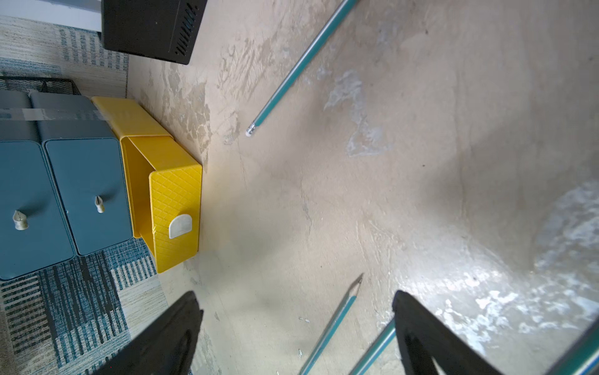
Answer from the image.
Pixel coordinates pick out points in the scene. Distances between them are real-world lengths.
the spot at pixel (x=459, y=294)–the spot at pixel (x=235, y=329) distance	350 mm
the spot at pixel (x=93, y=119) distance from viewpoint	332 mm
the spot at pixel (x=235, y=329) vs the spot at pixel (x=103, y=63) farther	the spot at pixel (x=103, y=63)
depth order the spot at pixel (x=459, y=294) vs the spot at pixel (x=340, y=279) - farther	the spot at pixel (x=340, y=279)
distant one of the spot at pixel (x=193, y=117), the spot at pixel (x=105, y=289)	the spot at pixel (x=105, y=289)
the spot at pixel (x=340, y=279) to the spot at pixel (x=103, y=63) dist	657 mm
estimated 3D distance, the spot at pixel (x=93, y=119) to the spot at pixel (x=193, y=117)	169 mm
